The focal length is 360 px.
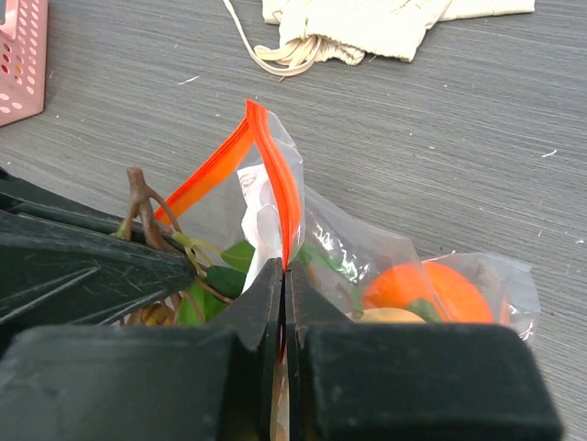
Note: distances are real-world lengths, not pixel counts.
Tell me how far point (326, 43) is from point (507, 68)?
0.164m

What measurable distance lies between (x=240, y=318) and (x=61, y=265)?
0.273 ft

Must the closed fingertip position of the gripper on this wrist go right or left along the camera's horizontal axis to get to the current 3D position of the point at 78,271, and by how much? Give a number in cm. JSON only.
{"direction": "left", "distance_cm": 7.6}

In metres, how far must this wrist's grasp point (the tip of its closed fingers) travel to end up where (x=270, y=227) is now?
0.018

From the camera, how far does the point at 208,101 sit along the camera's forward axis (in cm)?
36.7

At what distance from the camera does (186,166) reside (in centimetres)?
34.6

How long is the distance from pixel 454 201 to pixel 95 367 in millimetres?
295

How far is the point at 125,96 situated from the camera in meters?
0.392

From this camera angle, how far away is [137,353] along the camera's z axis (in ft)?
0.108

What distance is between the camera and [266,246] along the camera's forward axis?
0.145 m

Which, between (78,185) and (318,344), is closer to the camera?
(318,344)

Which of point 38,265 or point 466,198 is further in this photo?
point 466,198

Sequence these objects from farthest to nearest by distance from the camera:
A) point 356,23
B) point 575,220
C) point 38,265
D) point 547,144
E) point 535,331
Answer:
point 356,23
point 547,144
point 575,220
point 535,331
point 38,265

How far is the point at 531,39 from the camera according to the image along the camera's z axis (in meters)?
0.318

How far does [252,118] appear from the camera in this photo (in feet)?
0.519

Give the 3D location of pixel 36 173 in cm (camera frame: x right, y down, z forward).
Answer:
(-27.0, -5.5, 38.2)

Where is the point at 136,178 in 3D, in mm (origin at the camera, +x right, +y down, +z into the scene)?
(-59, -18, 139)

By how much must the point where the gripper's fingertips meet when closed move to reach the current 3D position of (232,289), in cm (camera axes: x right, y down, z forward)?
(-2.5, 1.4, 2.4)

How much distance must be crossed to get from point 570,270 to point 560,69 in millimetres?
175

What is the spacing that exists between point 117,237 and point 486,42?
0.353m

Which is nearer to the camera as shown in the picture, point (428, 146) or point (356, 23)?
point (428, 146)

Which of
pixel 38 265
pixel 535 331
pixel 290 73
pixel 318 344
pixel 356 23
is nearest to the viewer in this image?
pixel 318 344

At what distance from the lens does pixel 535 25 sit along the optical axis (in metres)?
0.322

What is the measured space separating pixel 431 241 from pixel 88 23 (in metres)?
0.478

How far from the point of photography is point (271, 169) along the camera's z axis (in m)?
0.145

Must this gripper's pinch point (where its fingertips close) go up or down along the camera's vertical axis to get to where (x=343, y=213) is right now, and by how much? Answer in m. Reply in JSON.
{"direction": "up", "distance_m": 0.027}

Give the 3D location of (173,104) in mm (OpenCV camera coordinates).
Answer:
(-120, -126, 375)
